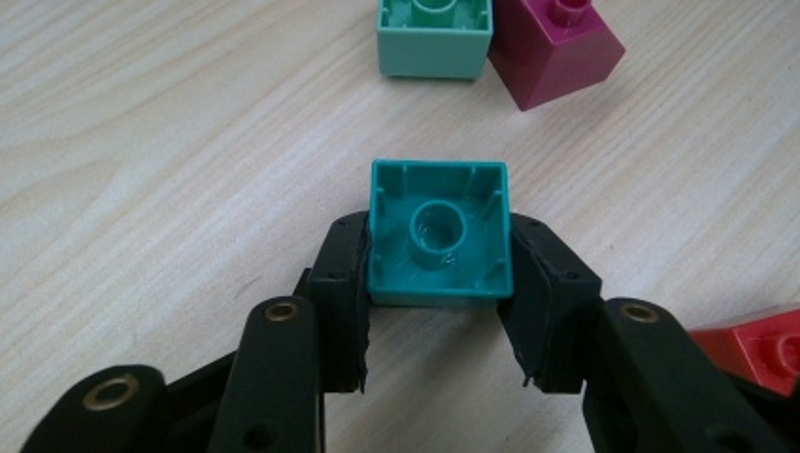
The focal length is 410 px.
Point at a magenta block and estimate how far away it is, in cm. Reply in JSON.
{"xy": [557, 51], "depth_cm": 10.5}
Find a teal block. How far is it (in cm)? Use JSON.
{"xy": [434, 33], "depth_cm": 11.1}
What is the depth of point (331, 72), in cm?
13.5
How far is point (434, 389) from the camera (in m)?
0.10
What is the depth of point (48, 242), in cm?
11.8
